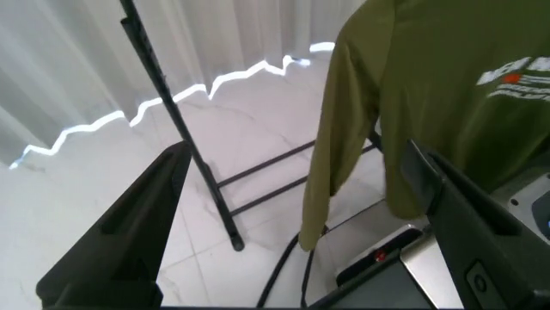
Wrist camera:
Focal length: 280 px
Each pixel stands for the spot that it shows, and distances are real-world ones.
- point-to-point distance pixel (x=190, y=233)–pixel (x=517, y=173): 96cm
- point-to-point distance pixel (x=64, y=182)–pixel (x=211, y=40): 91cm
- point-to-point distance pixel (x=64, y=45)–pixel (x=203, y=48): 55cm
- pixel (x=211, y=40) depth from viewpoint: 135cm
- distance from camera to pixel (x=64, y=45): 107cm
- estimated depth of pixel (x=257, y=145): 127cm
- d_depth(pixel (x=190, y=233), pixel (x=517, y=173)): 71cm
